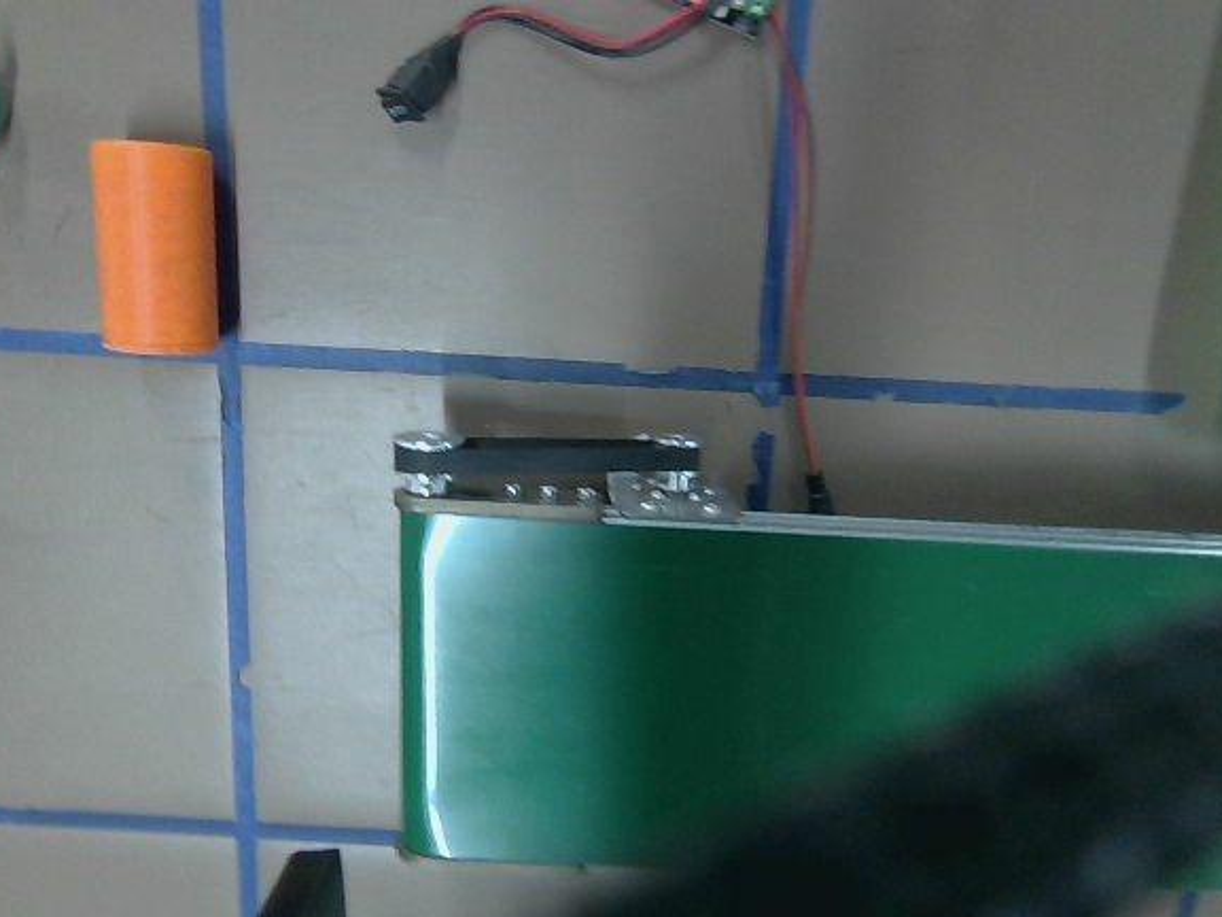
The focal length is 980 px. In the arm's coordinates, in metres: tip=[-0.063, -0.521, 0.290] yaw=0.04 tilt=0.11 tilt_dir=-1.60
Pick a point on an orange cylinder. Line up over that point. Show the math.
Orange cylinder: pixel (151, 185)
Spot straight below the gripper: (599, 532)
Error right in the image ≈ -0.173 m
Error up in the image ≈ 0.137 m
Image right, in the arm's axes = (cos(yaw), sin(yaw)) = (cos(0.04), sin(0.04)) = (0.999, 0.040)
Image up, in the arm's axes = (-sin(yaw), cos(yaw)) = (-0.040, 0.999)
Move = error right × image right + error up × image up = -0.173 × (0.999, 0.040) + 0.137 × (-0.040, 0.999) = (-0.178, 0.130) m
Target = tip + move = (-0.063, -0.521) + (-0.178, 0.130) = (-0.241, -0.391) m
Distance to move = √((-0.178)² + 0.130²) = 0.220 m
Lined up already (within 0.02 m)? 0.220 ≥ 0.02, so no
